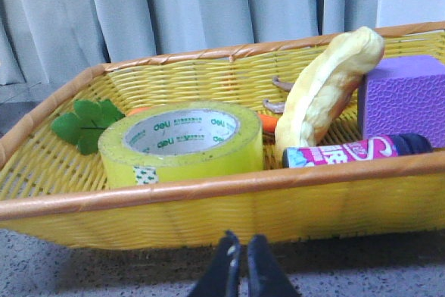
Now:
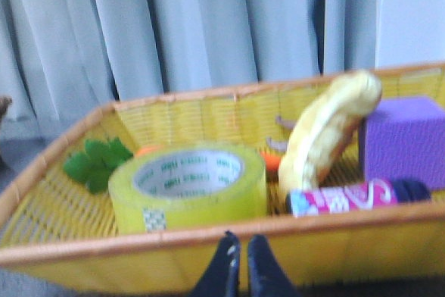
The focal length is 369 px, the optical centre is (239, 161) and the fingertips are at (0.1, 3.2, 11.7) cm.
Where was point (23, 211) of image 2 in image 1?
[9, 169]
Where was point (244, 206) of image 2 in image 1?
[238, 162]
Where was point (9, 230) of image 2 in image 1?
out of view
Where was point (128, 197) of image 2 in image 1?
[119, 155]
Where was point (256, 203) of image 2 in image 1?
[252, 160]
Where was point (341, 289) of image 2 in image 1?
[338, 242]
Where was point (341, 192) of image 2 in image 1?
[340, 149]
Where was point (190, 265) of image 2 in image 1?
[183, 219]
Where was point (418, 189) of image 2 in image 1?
[419, 142]
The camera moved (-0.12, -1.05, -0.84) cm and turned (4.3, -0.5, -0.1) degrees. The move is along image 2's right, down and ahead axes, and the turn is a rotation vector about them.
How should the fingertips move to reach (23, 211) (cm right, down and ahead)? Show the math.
In image 1: (9, 169)
Lens distortion: small
Corrected for the turn = (9, 169) rotated by (-4.3, 0.5, 0.1) degrees = (12, 196)
Disparity in y = 196 - 211 = -15 px
Pixels from centre = 196 - 161 = 35 px
Depth = (focal length * move down - pixels from centre * move ahead) / disparity = (369 * (-1.05) - 35 * (-0.84)) / (-15) = (-387.45 - (-29.4)) / (-15) = -358.05 / (-15) = 23.9 cm
Right of the camera ≈ -13.8 cm
Down from the camera ≈ 3.2 cm
From the fingertips = (right, down, depth) - fingertips = (-13.8, 3.2, 23.9) - (0.1, 3.2, 11.7) = (-13.9, 0.0, 12.2) cm
Between the fingers? no
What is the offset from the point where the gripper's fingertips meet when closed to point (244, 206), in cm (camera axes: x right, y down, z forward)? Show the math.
In image 1: (238, 162)
Lens distortion: small
Corrected for the turn = (238, 162) rotated by (-4.3, 0.5, 0.1) degrees = (241, 190)
Disparity in y = 190 - 206 = -16 px
Pixels from centre = 190 - 161 = 29 px
Depth = (focal length * move down - pixels from centre * move ahead) / disparity = (369 * (-1.05) - 29 * (-0.84)) / (-16) = (-387.45 - (-24.36)) / (-16) = -363.09 / (-16) = 22.7 cm
Right of the camera = (x - centre x) * depth / focal length = (244 - 239) * 22.7 / 369 = 0.3 cm
Down from the camera = (y - centre y) * depth / focal length = (206 - 161) * 22.7 / 369 = 2.8 cm
From the fingertips = (right, down, depth) - fingertips = (0.3, 2.8, 22.7) - (0.1, 3.2, 11.7) = (0.2, -0.4, 11.0) cm
Between the fingers? no
